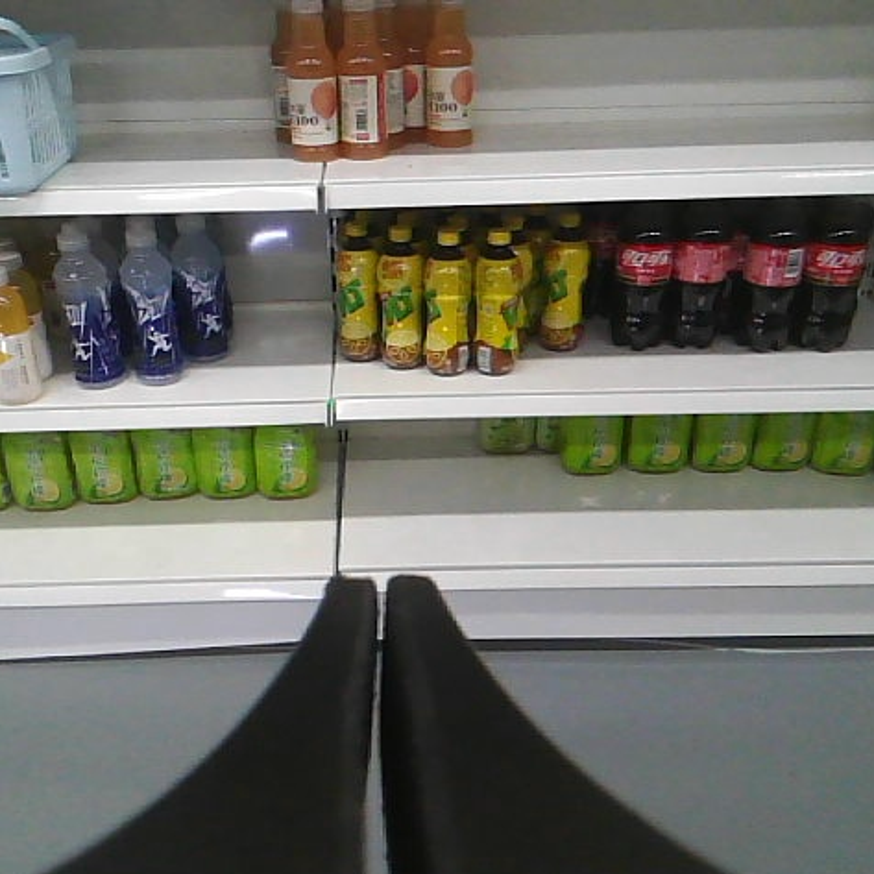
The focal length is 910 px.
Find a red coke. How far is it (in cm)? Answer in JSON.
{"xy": [845, 220], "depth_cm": 127.3}
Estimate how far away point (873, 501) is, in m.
1.444
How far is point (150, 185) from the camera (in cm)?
112.6
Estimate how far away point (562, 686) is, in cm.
133.3
